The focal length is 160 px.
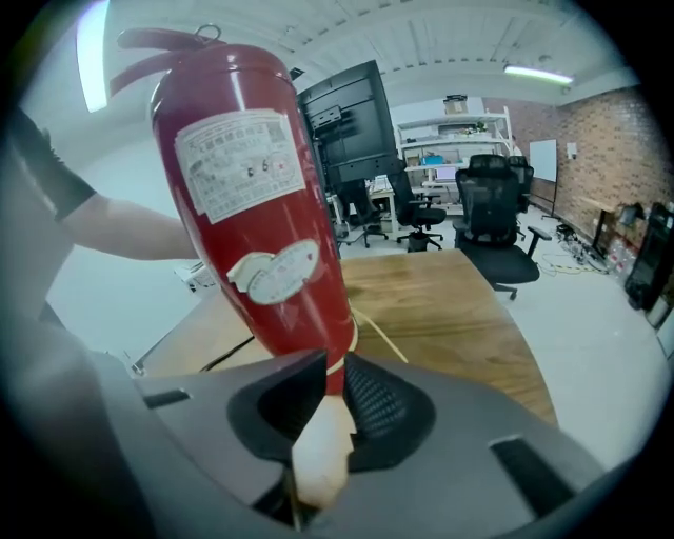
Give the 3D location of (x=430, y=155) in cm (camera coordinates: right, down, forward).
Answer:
(168.1, -199.8, 223.3)

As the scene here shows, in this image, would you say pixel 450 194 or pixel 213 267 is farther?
pixel 450 194

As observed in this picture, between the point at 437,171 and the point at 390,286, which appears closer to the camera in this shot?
the point at 390,286

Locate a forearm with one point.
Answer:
(116, 231)

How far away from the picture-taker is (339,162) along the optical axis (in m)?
0.861

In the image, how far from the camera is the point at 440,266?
401mm

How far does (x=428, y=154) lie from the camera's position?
2.307m

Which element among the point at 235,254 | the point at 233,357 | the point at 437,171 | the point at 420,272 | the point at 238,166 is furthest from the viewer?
the point at 437,171

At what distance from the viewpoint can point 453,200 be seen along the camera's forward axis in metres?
2.501

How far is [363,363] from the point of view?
8.6 cm

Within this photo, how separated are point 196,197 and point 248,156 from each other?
1.55 inches

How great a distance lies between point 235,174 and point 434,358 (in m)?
0.321

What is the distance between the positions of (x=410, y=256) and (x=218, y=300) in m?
0.728

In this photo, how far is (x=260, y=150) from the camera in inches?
2.95

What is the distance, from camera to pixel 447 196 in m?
2.419

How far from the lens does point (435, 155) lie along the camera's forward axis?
7.221 feet

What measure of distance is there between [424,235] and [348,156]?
1.336 meters

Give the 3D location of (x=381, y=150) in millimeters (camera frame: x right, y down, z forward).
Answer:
(249, -636, 727)
